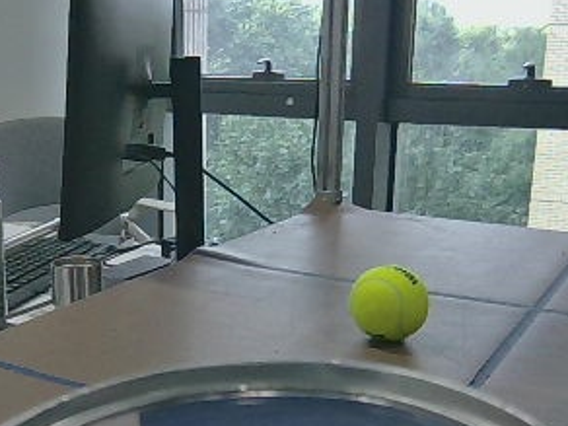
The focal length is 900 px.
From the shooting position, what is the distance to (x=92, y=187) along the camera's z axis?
1.056 meters

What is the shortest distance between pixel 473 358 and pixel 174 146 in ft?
1.938

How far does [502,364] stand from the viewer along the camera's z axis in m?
0.761

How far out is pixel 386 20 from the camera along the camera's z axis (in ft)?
9.105

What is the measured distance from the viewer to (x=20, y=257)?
1.394m

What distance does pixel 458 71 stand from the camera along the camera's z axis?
9.095 ft

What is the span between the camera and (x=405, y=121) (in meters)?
2.846

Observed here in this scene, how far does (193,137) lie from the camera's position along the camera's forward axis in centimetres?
122.8

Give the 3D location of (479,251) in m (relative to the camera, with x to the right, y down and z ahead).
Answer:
(0.241, 0.050, 1.162)

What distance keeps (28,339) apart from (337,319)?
29.0 cm

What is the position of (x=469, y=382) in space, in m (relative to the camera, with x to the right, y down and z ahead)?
(0.144, 0.132, 0.718)

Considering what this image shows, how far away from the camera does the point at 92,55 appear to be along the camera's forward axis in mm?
1011

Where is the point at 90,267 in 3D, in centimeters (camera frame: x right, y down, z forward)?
(-21.1, 5.9, 97.1)

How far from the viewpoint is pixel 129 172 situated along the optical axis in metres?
1.219
